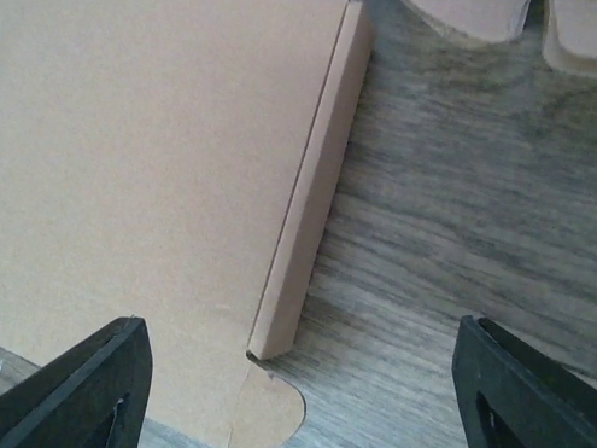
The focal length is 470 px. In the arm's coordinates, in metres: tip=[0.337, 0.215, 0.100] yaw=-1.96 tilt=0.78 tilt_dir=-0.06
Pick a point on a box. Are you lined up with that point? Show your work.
Box: at (132, 157)
Going straight down, the gripper lands at: (373, 334)
Error right in the image ≈ -0.090 m
Error up in the image ≈ 0.068 m
Image right, in the arm's axes = (cos(yaw), sin(yaw)) = (cos(-1.96), sin(-1.96)) = (-0.379, -0.925)
Image up, in the arm's axes = (-sin(yaw), cos(yaw)) = (0.925, -0.379)
Move = error right · image right + error up · image up = -0.090 · (-0.379, -0.925) + 0.068 · (0.925, -0.379) = (0.097, 0.057) m
Goal = tip + move = (0.337, 0.215) + (0.097, 0.057) = (0.434, 0.272) m
Distance to move = √(0.097² + 0.057²) = 0.113 m
Lined up (within 0.02 m)? 0.113 ≥ 0.02, so no
